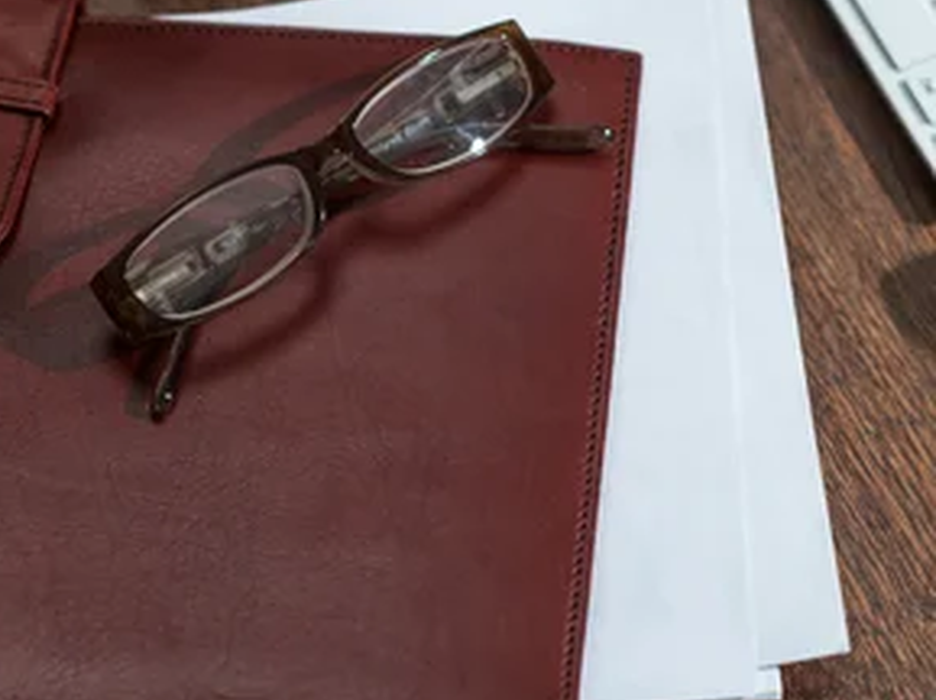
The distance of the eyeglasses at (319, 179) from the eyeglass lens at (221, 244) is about 0.030 m.
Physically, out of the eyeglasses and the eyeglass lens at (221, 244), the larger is the eyeglasses.
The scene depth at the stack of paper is 0.836 m.
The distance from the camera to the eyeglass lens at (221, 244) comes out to 0.810 m.
